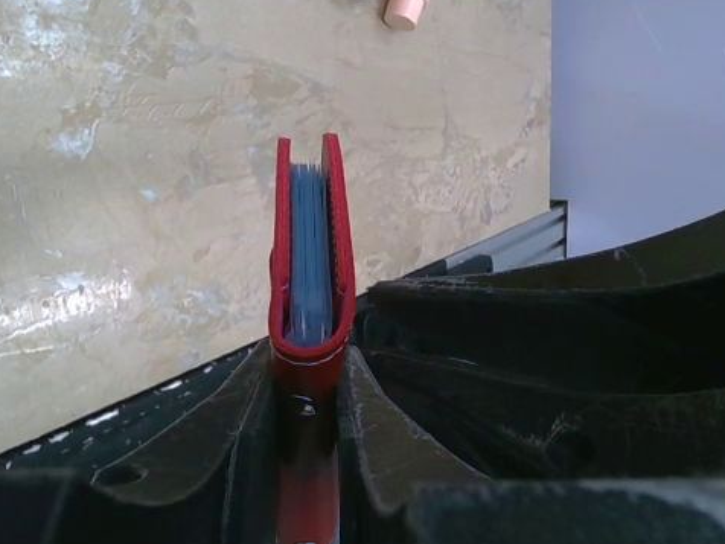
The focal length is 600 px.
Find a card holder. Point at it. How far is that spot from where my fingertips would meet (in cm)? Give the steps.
Where the fingertips would meet: pixel (308, 353), depth ≈ 14.8 cm
Card holder: pixel (309, 267), depth ≈ 12.6 cm
Ahead = object depth - fingertip depth = 12.6 - 14.8 = -2.2 cm
Right of the fingertips ≈ 0.1 cm
Down from the fingertips ≈ -2.2 cm
Distance = √(ahead² + right² + down²) = √((-2.2)² + 0.1² + (-2.2)²) = 3.1 cm
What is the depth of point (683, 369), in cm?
12.9
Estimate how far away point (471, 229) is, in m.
0.584
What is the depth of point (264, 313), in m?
0.394
